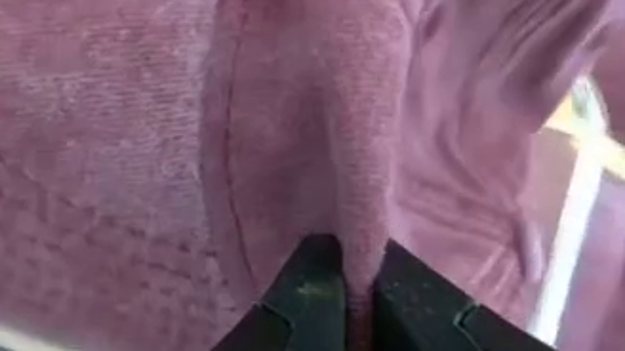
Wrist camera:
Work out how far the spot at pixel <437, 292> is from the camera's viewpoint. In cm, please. The camera is 8.0 cm from the spot at pixel <437, 292>.
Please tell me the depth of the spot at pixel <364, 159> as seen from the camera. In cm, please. About 9.1 cm.
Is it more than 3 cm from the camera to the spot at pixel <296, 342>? Yes.
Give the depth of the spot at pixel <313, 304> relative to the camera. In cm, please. I'd say 7.5 cm.
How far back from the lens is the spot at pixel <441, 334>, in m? It's about 0.069 m away.
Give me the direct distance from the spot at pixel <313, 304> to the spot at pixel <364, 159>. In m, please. About 0.025 m.
